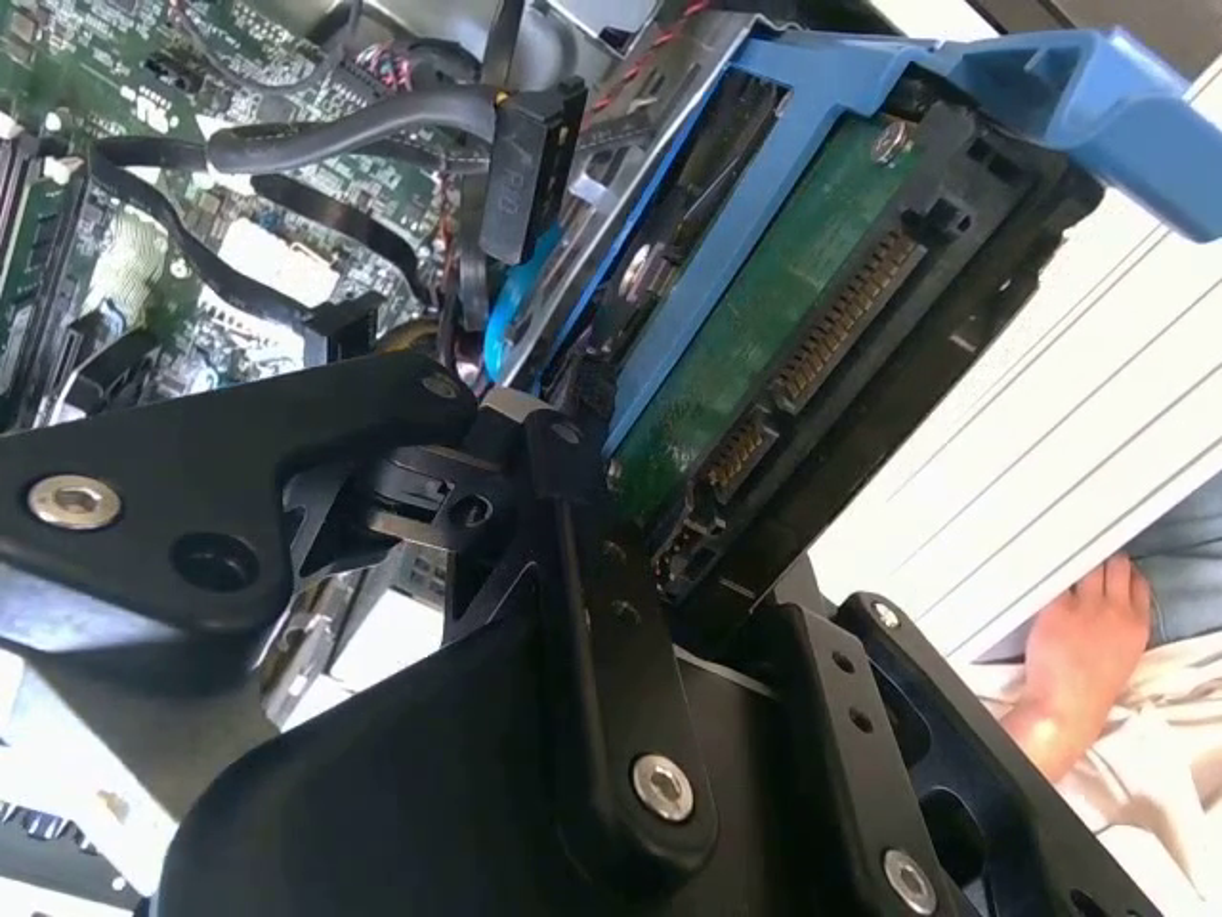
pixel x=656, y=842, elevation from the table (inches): 11.3
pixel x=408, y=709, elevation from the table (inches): 10.8
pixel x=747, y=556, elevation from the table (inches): 9.3
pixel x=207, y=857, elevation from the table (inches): 11.4
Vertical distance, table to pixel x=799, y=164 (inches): 8.0
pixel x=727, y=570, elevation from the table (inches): 9.3
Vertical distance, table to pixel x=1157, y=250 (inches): 0.0
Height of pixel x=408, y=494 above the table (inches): 9.2
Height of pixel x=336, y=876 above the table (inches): 11.4
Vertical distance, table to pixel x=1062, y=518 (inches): 0.0
